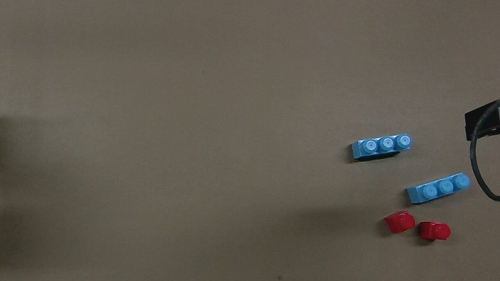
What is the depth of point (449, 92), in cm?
87.8
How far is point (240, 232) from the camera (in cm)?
84.4
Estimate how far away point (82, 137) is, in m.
0.871
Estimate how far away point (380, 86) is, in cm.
87.6
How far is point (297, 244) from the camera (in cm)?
84.1
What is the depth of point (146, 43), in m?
0.886
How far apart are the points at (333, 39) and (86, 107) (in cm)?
51.5
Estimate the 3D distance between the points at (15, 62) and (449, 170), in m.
0.877
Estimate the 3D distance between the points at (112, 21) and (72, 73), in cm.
13.3
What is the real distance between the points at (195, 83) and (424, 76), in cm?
45.8
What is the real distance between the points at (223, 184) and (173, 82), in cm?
22.6
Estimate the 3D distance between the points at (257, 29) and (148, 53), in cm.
22.4
